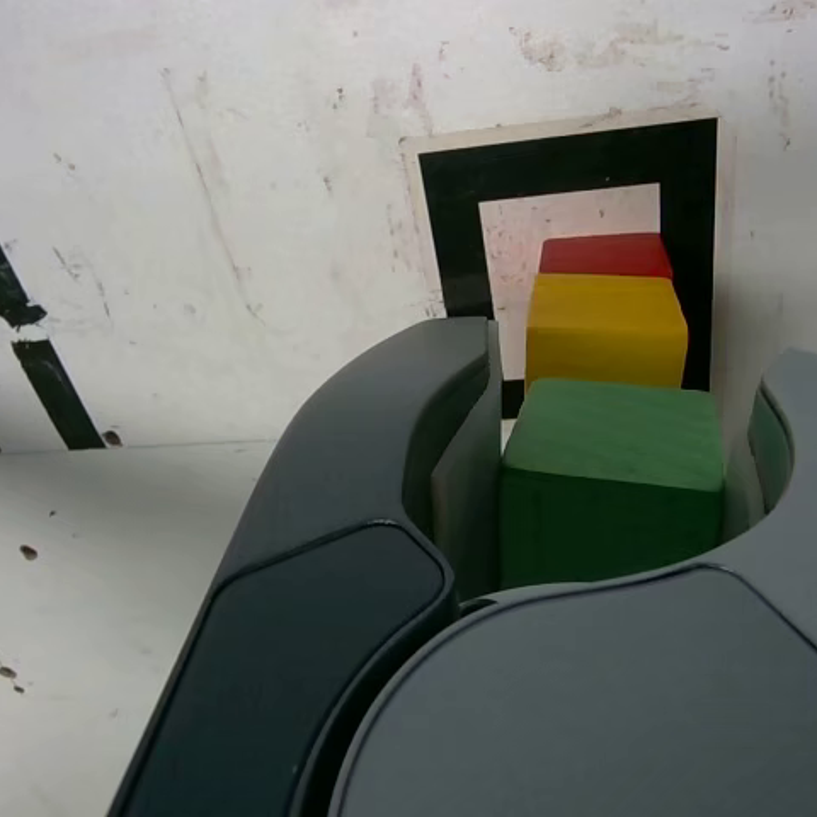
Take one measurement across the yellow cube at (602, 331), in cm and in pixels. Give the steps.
Actual size ~ 3.9 cm
Opposite edges: (526, 331), (686, 331)
Apparent size = 686 - 526 = 160 px
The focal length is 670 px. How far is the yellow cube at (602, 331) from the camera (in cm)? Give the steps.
Depth = focal length * actual size / apparent size = 670 * 3.9 / 160 = 16.3 cm
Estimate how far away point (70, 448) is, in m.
0.304
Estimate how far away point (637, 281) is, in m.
0.193
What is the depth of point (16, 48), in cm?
21.7
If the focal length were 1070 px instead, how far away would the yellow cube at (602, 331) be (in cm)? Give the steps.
Depth = focal length * actual size / apparent size = 1070 * 3.9 / 160 = 26.1 cm
